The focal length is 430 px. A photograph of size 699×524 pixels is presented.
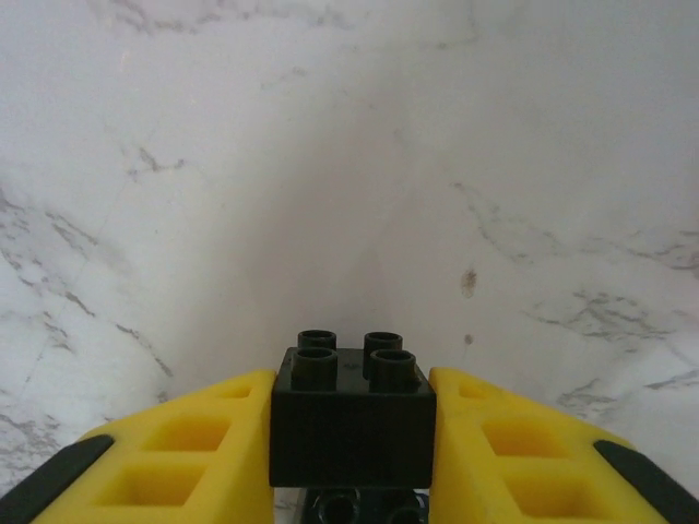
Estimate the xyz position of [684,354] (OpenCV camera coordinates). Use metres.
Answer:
(0.100, 0.028, 0.126)

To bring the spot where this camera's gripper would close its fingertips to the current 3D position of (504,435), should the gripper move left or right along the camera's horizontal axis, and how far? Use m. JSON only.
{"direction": "right", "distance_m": 0.025}

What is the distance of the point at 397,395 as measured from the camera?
3.30 inches

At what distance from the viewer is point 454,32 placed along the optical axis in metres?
0.116

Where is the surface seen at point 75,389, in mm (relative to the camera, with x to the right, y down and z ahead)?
(-74, 35, 115)

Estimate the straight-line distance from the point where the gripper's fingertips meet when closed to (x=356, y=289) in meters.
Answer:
0.032

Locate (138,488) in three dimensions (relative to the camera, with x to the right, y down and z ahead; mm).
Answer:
(-30, 33, 61)

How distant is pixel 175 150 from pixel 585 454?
0.365 ft

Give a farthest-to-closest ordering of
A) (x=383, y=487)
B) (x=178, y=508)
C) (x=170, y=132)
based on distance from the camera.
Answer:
(x=170, y=132)
(x=383, y=487)
(x=178, y=508)

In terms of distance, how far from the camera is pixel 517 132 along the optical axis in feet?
0.390

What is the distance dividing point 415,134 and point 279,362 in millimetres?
73

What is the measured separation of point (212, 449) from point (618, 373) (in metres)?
0.116

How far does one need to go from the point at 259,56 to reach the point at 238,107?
0.048 feet

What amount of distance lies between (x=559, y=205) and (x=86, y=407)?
14.3cm

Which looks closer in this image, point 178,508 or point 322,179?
point 178,508

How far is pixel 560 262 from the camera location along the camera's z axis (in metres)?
0.122

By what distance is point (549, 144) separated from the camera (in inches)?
4.72

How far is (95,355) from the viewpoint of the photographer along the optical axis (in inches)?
4.51

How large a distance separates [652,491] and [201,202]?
0.108 m

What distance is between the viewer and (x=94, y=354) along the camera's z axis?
0.376ft

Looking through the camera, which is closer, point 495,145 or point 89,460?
point 89,460

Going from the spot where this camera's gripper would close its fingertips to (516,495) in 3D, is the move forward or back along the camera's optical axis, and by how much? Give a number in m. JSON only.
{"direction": "back", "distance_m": 0.039}

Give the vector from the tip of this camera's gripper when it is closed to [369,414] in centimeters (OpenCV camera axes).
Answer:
(0.3, 0.1, -1.1)

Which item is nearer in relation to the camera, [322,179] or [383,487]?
[383,487]

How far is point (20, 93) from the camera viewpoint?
0.110m

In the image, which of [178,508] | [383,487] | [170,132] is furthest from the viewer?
[170,132]

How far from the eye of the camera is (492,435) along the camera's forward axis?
0.071 m
